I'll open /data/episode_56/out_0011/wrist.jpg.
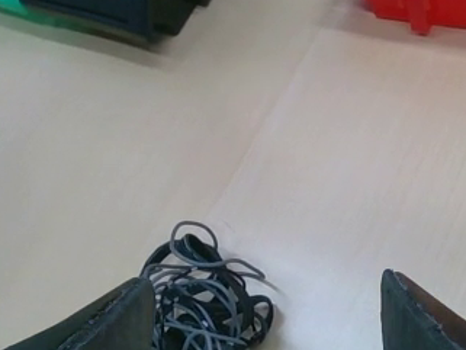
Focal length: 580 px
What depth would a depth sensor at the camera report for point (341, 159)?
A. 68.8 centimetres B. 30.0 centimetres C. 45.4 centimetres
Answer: B. 30.0 centimetres
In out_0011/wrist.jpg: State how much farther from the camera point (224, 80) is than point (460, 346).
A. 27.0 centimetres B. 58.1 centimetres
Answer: A. 27.0 centimetres
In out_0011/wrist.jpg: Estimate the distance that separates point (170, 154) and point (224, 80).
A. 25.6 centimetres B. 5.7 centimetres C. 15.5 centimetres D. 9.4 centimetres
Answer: B. 5.7 centimetres
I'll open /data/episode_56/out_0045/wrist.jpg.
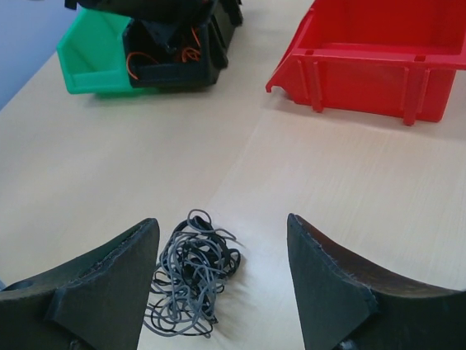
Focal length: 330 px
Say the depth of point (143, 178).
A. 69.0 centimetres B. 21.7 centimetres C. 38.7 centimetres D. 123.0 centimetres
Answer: C. 38.7 centimetres
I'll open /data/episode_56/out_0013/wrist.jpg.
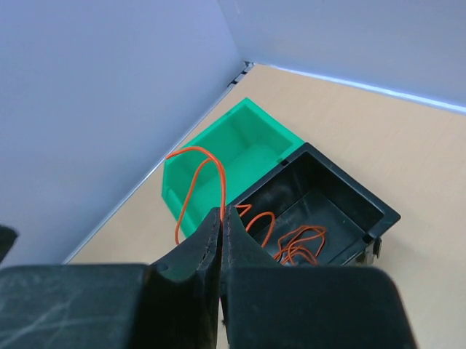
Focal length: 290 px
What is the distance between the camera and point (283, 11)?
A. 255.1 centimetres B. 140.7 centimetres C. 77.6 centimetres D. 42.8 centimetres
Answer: D. 42.8 centimetres
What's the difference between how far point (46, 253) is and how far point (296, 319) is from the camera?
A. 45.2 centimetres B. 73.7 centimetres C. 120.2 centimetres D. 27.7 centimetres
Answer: A. 45.2 centimetres
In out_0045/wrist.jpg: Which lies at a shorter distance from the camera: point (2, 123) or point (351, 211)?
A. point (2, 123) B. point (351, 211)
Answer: B. point (351, 211)
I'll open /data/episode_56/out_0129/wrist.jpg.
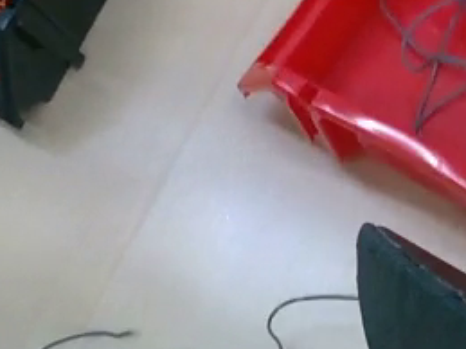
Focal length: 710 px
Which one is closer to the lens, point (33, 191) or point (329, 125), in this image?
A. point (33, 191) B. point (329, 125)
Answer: B. point (329, 125)
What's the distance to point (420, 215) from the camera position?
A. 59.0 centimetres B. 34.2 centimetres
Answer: B. 34.2 centimetres
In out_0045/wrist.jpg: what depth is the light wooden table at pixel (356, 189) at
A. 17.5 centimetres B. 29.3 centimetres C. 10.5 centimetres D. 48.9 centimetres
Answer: B. 29.3 centimetres
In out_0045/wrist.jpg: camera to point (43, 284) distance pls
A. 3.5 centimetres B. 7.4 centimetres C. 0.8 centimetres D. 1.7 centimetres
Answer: B. 7.4 centimetres
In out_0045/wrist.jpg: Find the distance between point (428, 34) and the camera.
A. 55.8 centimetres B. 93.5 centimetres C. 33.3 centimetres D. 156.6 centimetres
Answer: C. 33.3 centimetres
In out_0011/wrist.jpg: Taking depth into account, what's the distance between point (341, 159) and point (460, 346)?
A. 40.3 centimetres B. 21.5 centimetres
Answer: B. 21.5 centimetres
